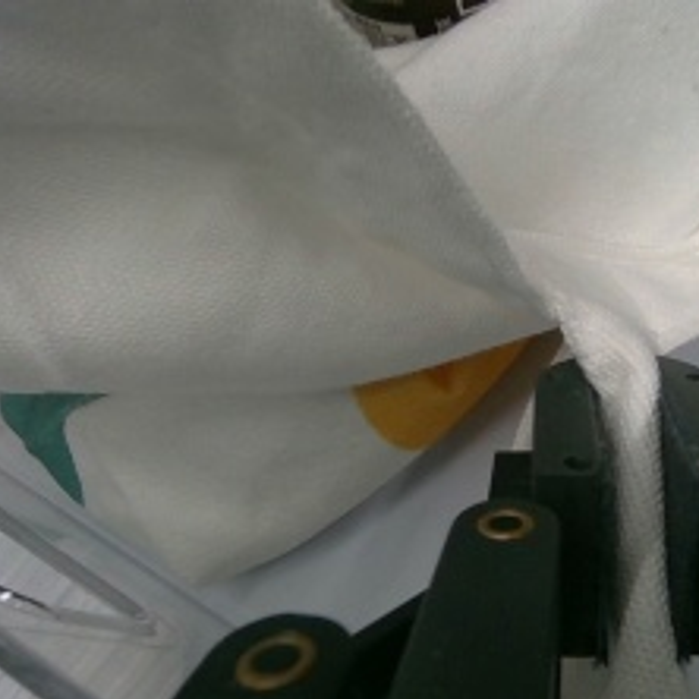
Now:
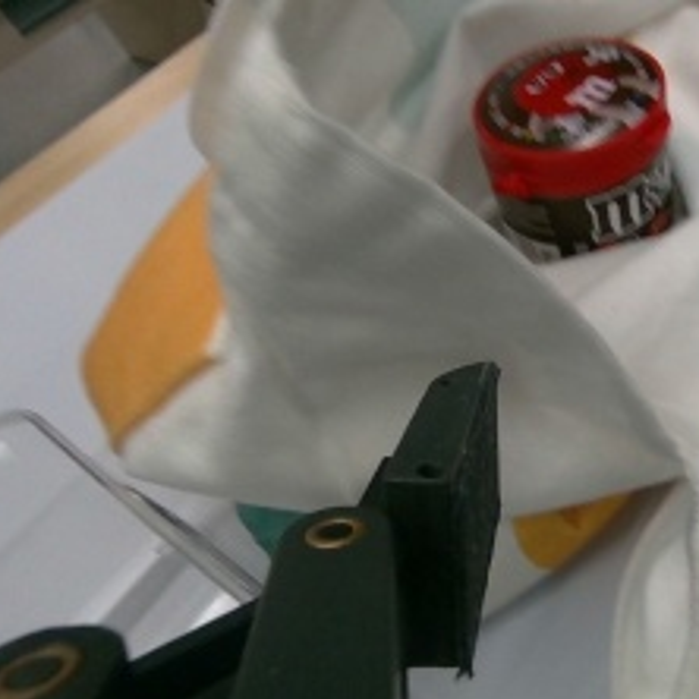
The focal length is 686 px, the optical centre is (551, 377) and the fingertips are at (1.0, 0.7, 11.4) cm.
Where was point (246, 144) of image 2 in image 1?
out of view
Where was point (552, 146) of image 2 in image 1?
out of view
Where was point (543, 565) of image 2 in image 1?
[409, 443]
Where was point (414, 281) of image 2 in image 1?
out of view
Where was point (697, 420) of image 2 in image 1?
[584, 255]
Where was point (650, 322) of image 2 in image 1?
[523, 90]
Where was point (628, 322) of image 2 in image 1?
[490, 88]
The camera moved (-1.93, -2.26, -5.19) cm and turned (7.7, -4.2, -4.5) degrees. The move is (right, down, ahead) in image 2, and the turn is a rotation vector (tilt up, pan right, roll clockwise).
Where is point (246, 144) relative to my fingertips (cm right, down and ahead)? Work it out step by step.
Same point in image 1: out of view, so can't triangulate
Depth by eye ≈ 11.7 cm
Right of the camera = (x − centre x) × depth ÷ focal length = (246 − 551) × 11.7 ÷ 686 = -5.2 cm
Down from the camera = (y − centre y) × depth ÷ focal length = (144 − 377) × 11.7 ÷ 686 = -4.0 cm
Offset = (right, down, depth) − fingertips = (-5.2, -4.0, 11.7) − (1.0, 0.7, 11.4) = (-6.2, -4.7, 0.3) cm
Is that point where the fingertips would close? no
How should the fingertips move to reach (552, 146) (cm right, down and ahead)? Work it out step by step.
Same point in image 1: out of view, so can't triangulate
Depth by eye ≈ 20.6 cm
Right of the camera = (x − centre x) × depth ÷ focal length = (552 − 551) × 20.6 ÷ 686 = 0.0 cm
Down from the camera = (y − centre y) × depth ÷ focal length = (146 − 377) × 20.6 ÷ 686 = -6.9 cm
Offset = (right, down, depth) − fingertips = (0.0, -6.9, 20.6) − (1.0, 0.7, 11.4) = (-1.0, -7.6, 9.2) cm
Is that point where the fingertips would close? no
